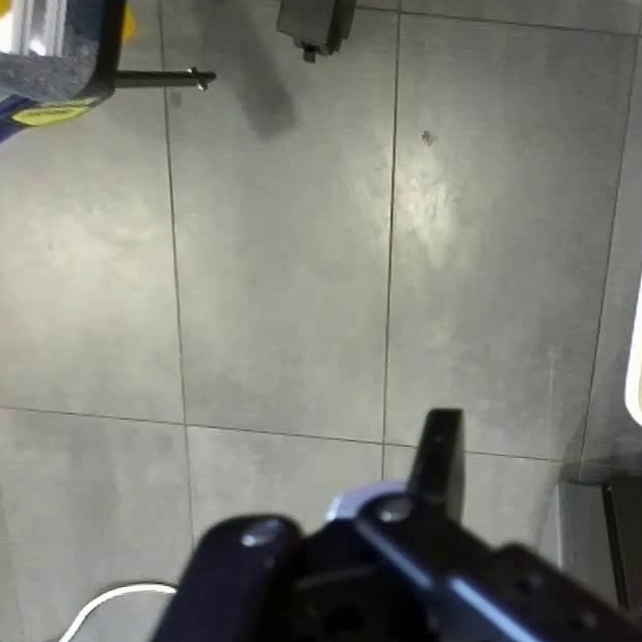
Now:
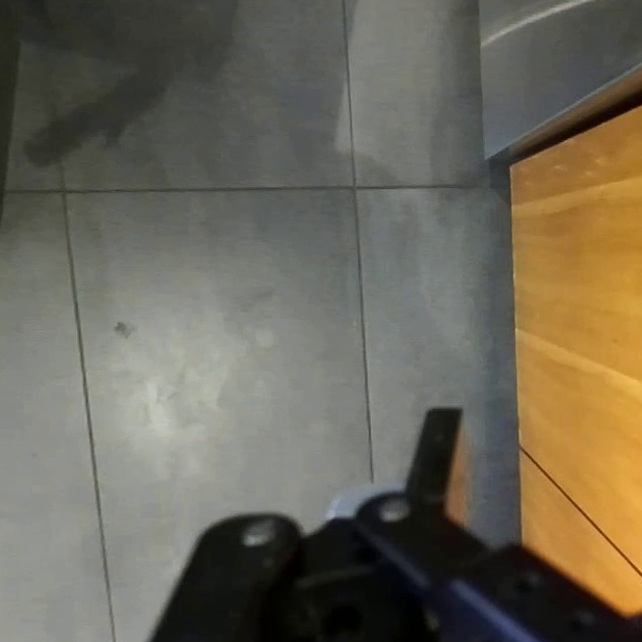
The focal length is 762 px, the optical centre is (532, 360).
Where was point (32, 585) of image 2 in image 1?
[335, 330]
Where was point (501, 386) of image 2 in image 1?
out of view
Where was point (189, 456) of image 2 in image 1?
[461, 252]
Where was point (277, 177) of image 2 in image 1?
[574, 17]
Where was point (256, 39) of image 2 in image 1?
out of view
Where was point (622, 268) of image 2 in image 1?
out of view
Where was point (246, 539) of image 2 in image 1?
on the gripper
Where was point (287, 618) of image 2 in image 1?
on the gripper
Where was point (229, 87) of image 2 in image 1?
out of view
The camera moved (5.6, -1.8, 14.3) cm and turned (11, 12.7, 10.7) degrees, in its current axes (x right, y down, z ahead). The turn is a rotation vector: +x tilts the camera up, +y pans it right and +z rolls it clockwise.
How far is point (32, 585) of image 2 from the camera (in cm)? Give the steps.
Match in image 1: (335, 330)
Lens distortion: small
Without the rotation = (335, 330) rotated by (-11, -12.7, -10.7) degrees = (148, 539)
Shift in x = 148 - 32 = 116 px
Pixels from centre = 148 - 532 = -384 px
Depth = (focal length * move right - pixels from centre * move ahead) / shift = (762 * 5.6 - (-384) * 14.3) / 116 = (4267.2 - (-5491.2)) / 116 = 9758.4 / 116 = 84.1 cm
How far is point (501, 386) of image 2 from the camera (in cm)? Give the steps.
Match in image 1: out of view, so can't triangulate
Depth by eye: about 92.6 cm
